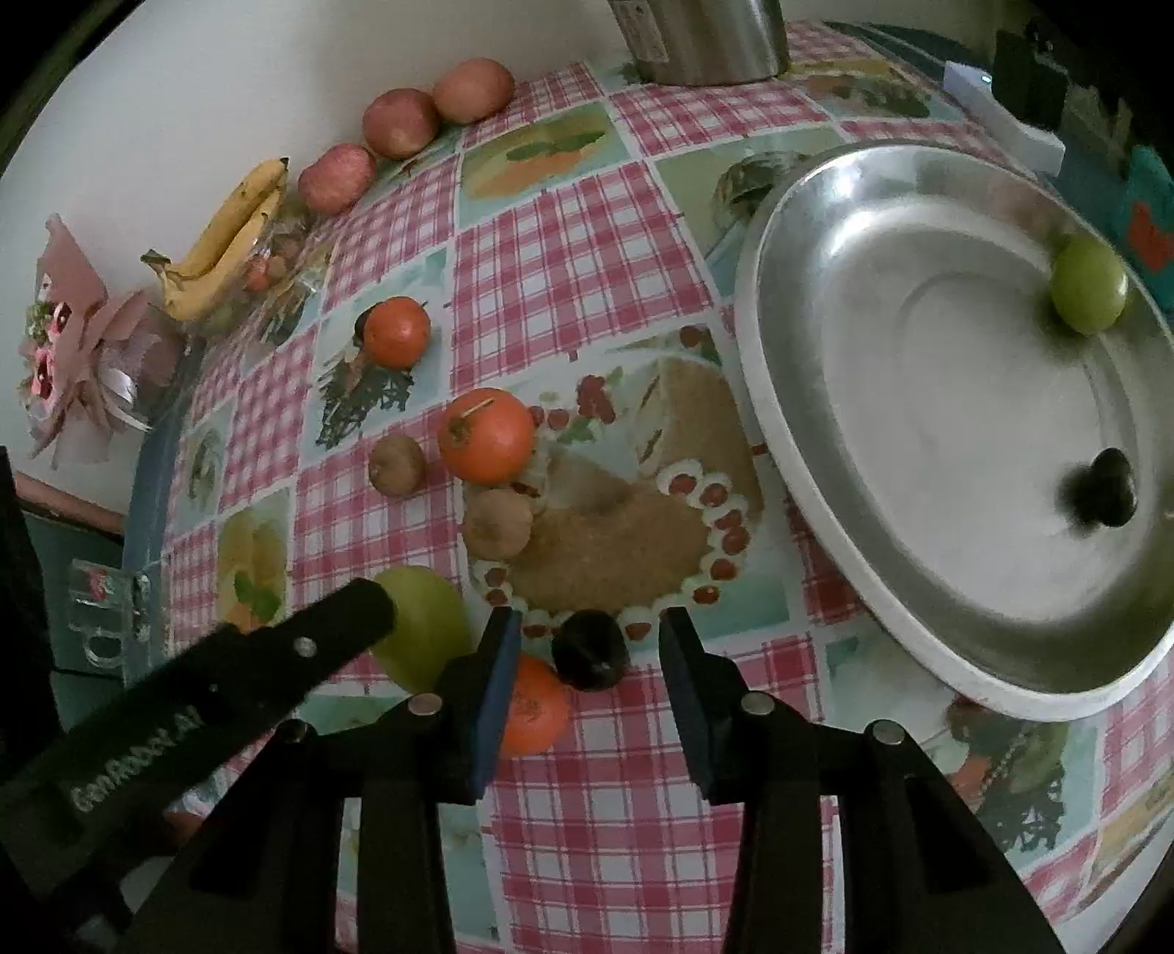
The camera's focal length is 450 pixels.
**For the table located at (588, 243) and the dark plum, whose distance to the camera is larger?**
The table.

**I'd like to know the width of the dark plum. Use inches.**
Approximately 0.9 in.

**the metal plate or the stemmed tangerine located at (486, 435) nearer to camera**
The metal plate.

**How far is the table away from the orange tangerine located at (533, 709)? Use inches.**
Approximately 7.9 in.

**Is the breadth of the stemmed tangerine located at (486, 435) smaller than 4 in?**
Yes.

